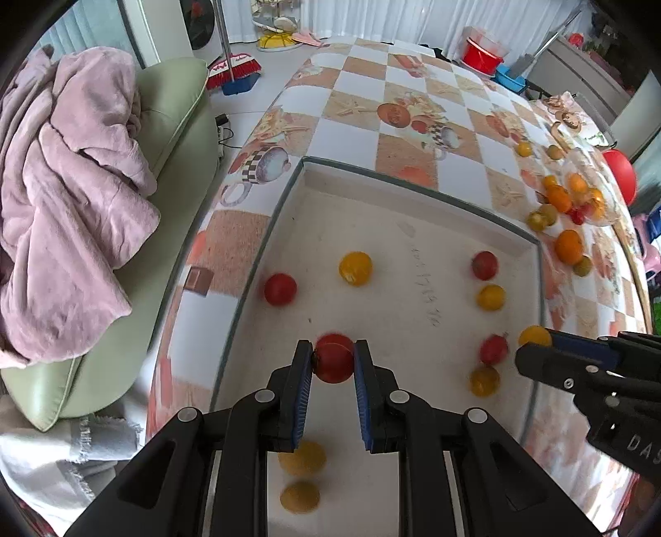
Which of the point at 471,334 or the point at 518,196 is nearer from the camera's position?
the point at 471,334

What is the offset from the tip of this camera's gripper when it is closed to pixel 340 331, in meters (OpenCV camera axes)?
(0.005, -0.003, 0.033)

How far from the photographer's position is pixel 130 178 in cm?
28.7

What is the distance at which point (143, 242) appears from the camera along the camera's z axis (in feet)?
1.10

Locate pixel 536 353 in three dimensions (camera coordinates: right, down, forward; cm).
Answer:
(10.2, 3.6, 9.5)

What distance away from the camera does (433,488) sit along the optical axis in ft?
0.14

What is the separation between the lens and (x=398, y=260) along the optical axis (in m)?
0.18

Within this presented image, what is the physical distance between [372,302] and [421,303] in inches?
1.42

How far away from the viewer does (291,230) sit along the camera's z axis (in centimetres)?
18.3

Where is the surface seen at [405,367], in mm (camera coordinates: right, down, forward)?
(48, 57, 159)

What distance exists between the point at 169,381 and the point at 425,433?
16.9 centimetres

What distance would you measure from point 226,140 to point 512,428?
1.26 m

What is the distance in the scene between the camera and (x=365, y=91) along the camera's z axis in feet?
0.83

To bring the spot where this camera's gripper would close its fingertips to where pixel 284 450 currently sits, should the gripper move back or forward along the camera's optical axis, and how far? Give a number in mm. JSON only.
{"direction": "back", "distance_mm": 64}

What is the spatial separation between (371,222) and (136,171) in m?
0.38

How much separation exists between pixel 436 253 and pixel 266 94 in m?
1.39

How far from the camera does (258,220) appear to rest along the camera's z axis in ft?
0.60

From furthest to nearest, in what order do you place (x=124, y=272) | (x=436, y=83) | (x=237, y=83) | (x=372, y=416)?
(x=237, y=83) > (x=124, y=272) > (x=436, y=83) > (x=372, y=416)

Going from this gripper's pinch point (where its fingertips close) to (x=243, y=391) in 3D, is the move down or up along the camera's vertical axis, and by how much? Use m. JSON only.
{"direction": "down", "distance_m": 0.036}

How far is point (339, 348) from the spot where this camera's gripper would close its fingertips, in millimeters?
18

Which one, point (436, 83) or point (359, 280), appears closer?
point (359, 280)

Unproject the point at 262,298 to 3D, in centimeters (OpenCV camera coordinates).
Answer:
(-4.6, 1.1, 16.4)

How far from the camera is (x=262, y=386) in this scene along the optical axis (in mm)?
150

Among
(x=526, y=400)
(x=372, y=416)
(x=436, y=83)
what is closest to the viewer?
(x=372, y=416)

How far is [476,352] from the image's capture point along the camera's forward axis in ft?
0.54

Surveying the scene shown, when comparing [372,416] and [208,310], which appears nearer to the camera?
[372,416]
